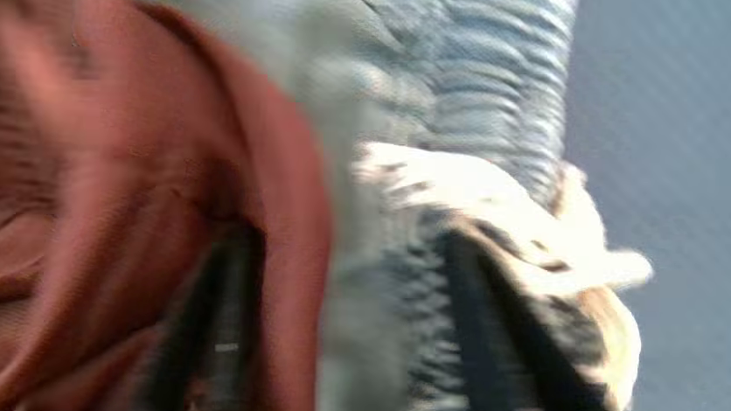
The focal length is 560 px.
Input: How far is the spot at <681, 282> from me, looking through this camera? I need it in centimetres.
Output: 20.8
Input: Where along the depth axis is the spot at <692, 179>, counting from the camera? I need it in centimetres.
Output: 21.0
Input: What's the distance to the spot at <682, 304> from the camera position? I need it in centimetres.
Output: 20.7
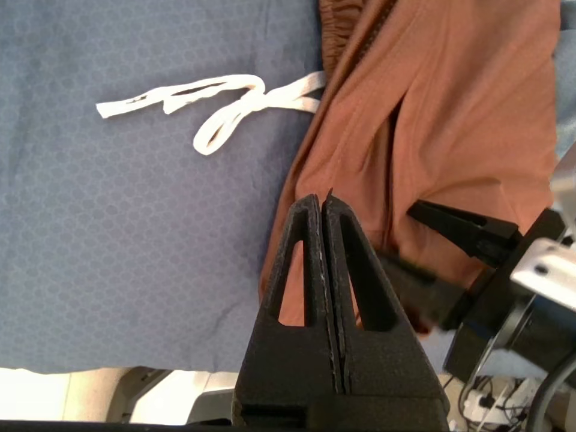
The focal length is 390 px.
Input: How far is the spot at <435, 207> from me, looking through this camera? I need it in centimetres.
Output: 28.6
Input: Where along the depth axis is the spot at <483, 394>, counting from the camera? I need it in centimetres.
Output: 89.1
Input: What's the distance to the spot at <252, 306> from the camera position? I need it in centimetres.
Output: 33.1
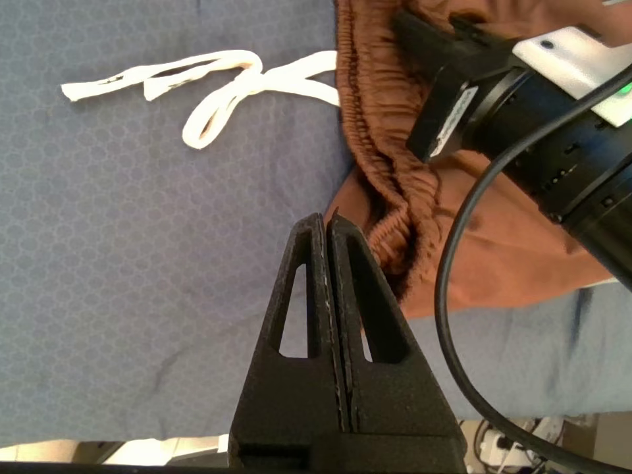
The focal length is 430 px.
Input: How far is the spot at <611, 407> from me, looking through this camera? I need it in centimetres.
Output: 50.6
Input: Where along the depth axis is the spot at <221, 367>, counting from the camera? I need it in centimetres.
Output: 28.8
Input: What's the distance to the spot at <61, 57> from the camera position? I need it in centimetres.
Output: 20.9
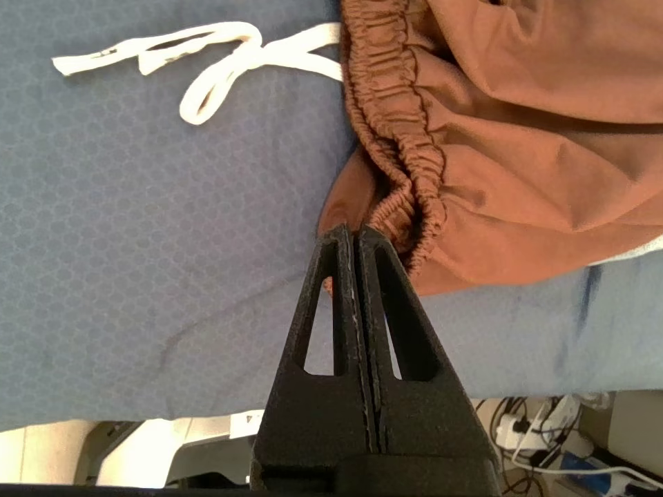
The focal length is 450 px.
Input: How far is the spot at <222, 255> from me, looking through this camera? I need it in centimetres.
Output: 27.5
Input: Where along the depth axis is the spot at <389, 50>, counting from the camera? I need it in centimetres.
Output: 26.5
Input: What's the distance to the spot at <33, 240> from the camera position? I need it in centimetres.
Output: 23.0
